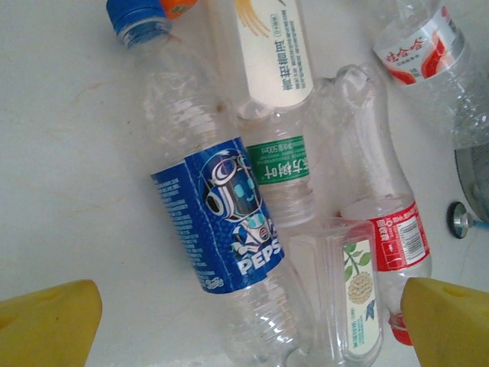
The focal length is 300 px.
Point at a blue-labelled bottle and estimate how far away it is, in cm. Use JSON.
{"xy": [204, 180], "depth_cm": 15.5}
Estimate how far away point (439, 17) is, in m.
0.260
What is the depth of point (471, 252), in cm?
38.4
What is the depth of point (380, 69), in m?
0.314
